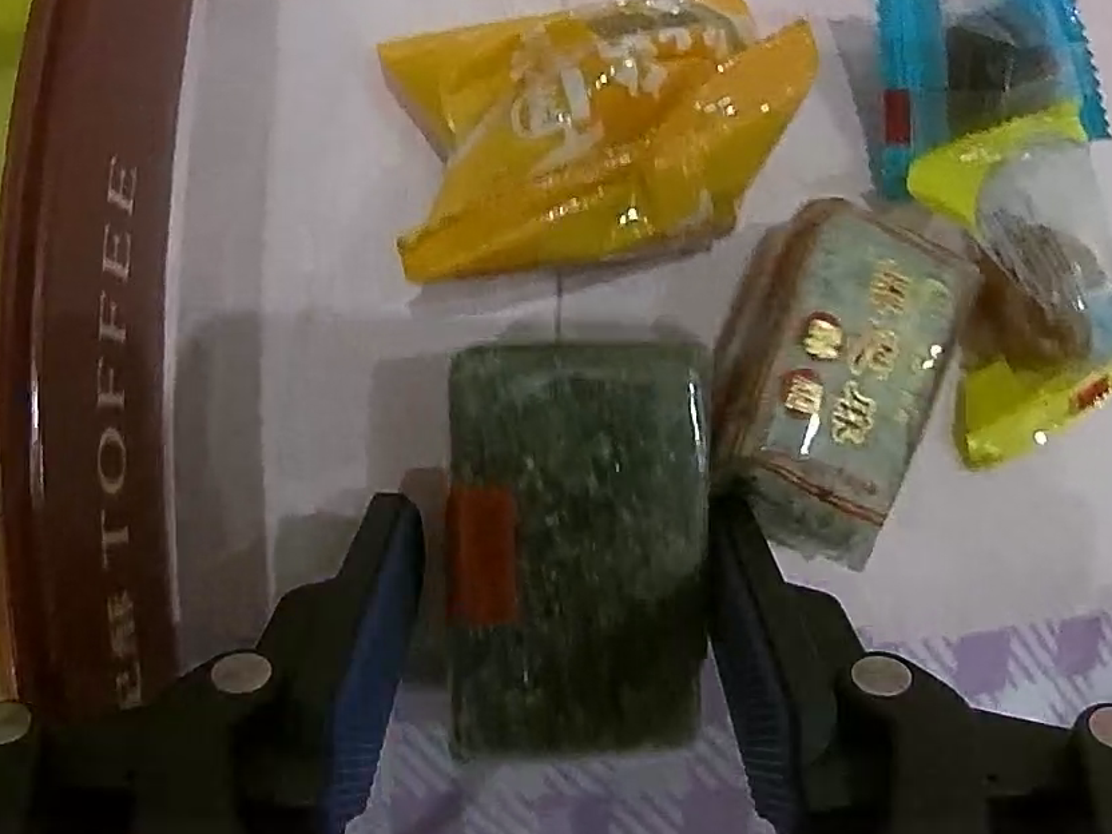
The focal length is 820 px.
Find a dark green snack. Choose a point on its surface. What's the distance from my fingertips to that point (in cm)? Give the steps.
Where the fingertips would meet: at (553, 514), depth ~ 13.1 cm
Dark green snack: at (578, 449), depth ~ 10.9 cm
Ahead = object depth - fingertip depth = 10.9 - 13.1 = -2.2 cm
Right of the fingertips ~ 0.3 cm
Down from the fingertips ~ -1.5 cm
Total distance = sqrt(ahead**2 + right**2 + down**2) = sqrt((-2.2)**2 + 0.3**2 + (-1.5)**2) = 2.7 cm
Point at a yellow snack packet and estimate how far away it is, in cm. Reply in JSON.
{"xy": [607, 130], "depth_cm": 10.4}
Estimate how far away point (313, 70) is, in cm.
13.9
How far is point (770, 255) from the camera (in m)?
0.139
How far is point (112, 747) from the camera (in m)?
0.067
